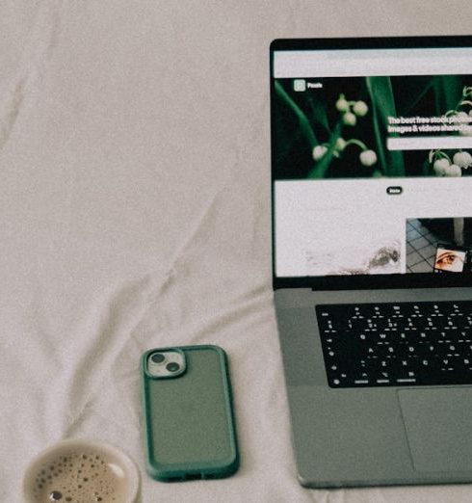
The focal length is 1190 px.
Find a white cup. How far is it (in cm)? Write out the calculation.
Position in the image: (81, 474)
Opposite edges: (24, 475), (138, 473)
Span in pixels = √((138 − 24)² + (475 − 473)²) = 114 px
Real span ≈ 8.6 cm
Depth = focal length × real span / span in pixels = 1190 × 8.6 / 114 = 89.8 cm
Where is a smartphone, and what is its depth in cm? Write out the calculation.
Position in the image: (188, 413)
Opposite edges: (181, 347), (195, 479)
Span in pixels = √((195 − 181)² + (479 − 347)²) = 133 px
Real span ≈ 12.2 cm
Depth = focal length × real span / span in pixels = 1190 × 12.2 / 133 = 109.2 cm
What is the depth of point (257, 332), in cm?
120.1
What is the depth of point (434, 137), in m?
1.171
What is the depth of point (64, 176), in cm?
139.2
